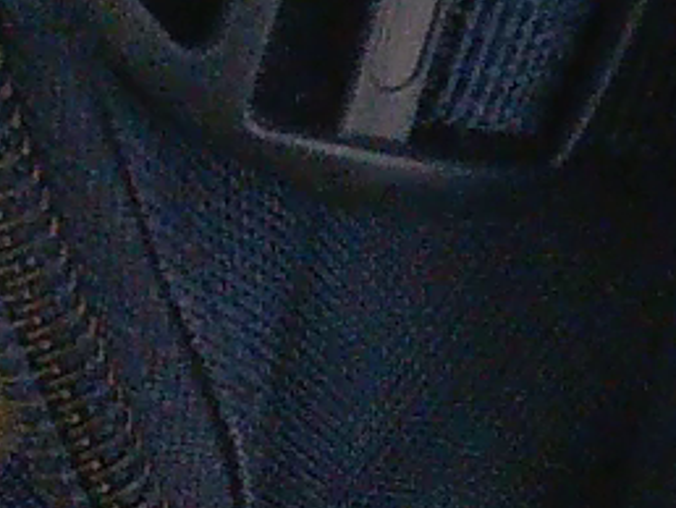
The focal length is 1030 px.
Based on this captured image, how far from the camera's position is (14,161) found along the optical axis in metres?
0.066

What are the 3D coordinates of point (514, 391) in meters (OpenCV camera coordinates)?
(0.018, 0.015, 0.112)

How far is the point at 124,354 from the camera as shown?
0.078 metres

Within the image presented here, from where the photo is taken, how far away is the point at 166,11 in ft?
0.257

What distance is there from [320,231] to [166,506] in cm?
3.2

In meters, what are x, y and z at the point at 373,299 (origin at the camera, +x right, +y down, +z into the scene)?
(0.003, 0.005, 0.102)

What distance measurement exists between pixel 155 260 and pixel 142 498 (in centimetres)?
2.1

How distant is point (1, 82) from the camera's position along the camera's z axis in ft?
0.214

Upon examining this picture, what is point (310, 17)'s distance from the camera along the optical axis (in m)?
0.082

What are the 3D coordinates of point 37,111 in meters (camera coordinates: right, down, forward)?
(-0.021, -0.010, 0.069)

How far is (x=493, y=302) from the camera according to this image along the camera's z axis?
108mm

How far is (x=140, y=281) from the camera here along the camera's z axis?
3.21 inches

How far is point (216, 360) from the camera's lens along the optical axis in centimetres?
9.2

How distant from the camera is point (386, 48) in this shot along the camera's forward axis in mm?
85

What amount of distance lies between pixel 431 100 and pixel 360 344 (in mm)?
26

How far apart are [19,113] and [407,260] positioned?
0.046 metres
